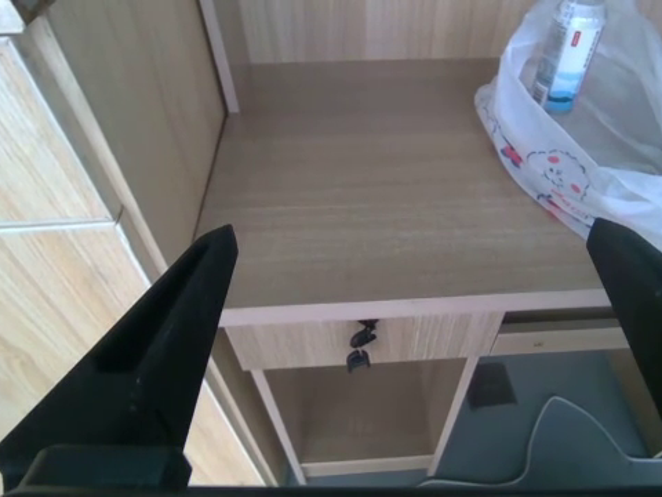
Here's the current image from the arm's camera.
What is the true 3D distance from the spot at (236, 156) to the spot at (271, 453) (cm)? Roughly is fine. 52 centimetres.
Has the spot at (493, 53) got more than 33 centimetres of space between it and the camera? Write 1 for yes and 0 for no. 1
In terms of depth, which comes first from the camera: the spot at (271, 453) or the spot at (2, 155)? The spot at (2, 155).
the depth at the spot at (385, 55) (cm)? Roughly is fine. 68 centimetres.
How far away does the spot at (308, 399) sit from the point where this was shot (cm)? Roughly is fine. 90 centimetres.
